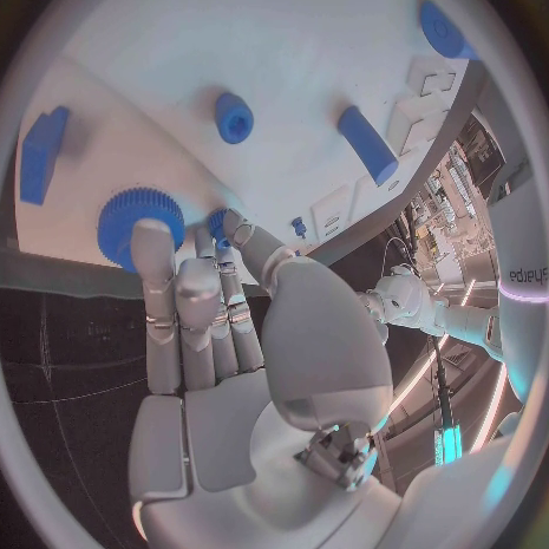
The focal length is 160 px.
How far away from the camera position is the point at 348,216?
0.254 meters

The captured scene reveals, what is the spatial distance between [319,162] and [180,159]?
9.4cm

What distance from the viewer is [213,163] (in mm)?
69

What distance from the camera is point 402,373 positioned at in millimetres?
1019

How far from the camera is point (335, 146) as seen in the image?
0.095m

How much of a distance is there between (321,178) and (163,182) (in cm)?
13.2

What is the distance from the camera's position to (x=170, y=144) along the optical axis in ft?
0.193

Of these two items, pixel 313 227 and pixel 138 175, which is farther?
pixel 313 227

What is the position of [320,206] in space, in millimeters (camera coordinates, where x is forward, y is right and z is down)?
(176, 55, -65)

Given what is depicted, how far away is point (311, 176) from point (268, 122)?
0.234 feet

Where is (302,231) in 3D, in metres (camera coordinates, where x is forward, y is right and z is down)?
(0.191, 0.035, -0.042)

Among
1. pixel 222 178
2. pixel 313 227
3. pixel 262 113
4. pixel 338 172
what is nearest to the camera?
pixel 262 113

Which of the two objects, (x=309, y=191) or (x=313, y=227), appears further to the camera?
(x=313, y=227)

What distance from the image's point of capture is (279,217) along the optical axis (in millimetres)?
168

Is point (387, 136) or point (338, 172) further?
point (338, 172)

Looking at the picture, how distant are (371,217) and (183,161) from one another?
0.396 meters

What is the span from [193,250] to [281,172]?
0.332 feet

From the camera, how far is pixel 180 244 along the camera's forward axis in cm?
10.7

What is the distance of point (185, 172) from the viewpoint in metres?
0.077

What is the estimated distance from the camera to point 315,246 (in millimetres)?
331

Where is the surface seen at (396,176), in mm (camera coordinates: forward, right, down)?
(180, 182, -117)

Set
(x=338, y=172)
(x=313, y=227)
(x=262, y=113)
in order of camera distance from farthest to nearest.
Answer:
(x=313, y=227), (x=338, y=172), (x=262, y=113)

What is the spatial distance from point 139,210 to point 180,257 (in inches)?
3.02
